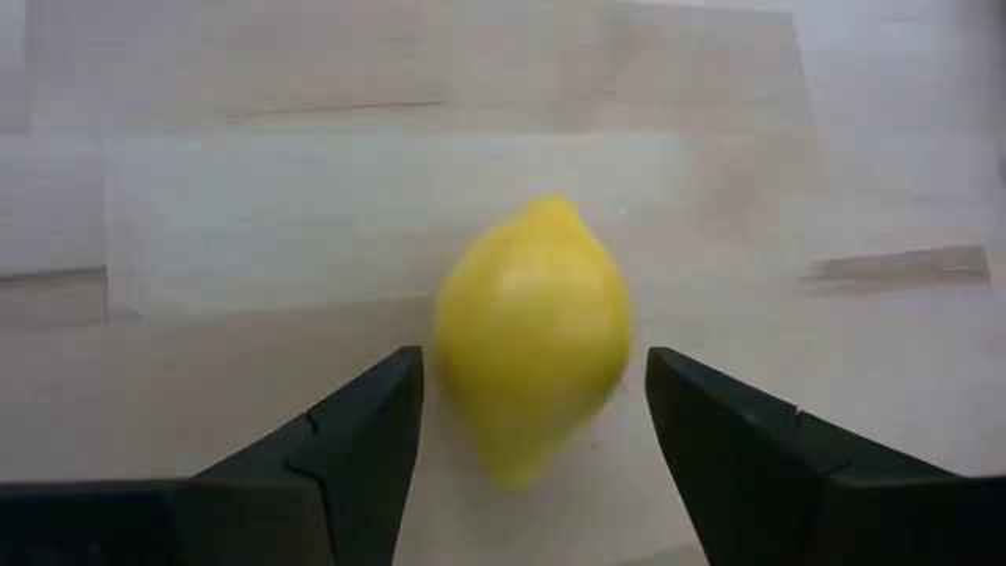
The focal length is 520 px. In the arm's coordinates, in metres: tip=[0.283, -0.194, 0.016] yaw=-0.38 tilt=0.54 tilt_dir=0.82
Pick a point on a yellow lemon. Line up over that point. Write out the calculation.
Yellow lemon: at (532, 360)
Going straight down, the gripper lands at: (550, 368)
Gap right in the picture ≈ -0.006 m
Gap up in the picture ≈ 0.001 m
Picture right, in the arm's axes = (cos(yaw), sin(yaw)) = (cos(-0.38), sin(-0.38)) = (0.929, -0.371)
Picture up, in the arm's axes = (-sin(yaw), cos(yaw)) = (0.371, 0.929)
Move = gap right * picture right + gap up * picture up = -0.006 * (0.929, -0.371) + 0.001 * (0.371, 0.929) = (-0.005, 0.003) m
Target = tip + move = (0.283, -0.194) + (-0.005, 0.003) = (0.278, -0.191) m
Length of the move = sqrt((-0.005)^2 + 0.003^2) = 0.006 m
Already lined up (within 0.02 m)? 0.006 < 0.02, so yes
